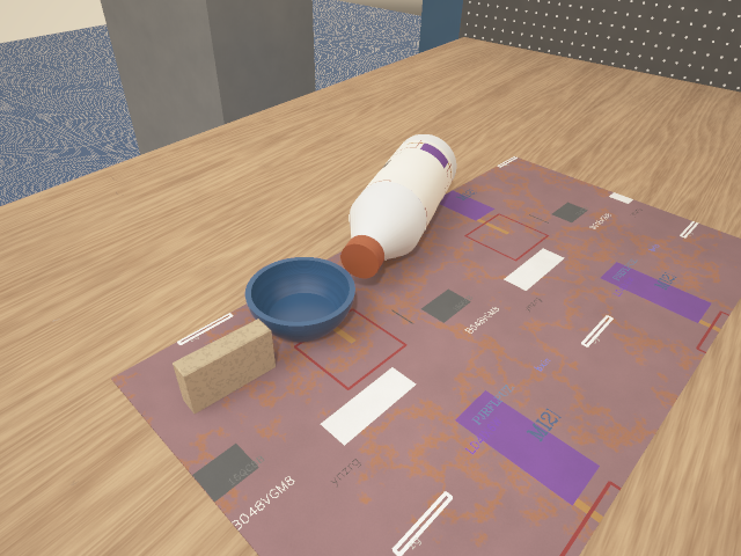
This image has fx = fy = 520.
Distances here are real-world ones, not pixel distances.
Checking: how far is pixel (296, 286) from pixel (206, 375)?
0.11 m
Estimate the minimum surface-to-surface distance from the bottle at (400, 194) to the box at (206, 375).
0.09 m
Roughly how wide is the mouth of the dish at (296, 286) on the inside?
0.07 m
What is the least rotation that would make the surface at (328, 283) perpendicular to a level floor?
26°
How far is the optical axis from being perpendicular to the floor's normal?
38°
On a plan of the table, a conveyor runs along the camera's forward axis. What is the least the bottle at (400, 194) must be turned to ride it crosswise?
69°
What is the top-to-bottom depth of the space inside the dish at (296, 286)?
0.02 m
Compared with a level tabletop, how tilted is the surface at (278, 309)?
2°
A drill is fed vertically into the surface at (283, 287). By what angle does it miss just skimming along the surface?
32°
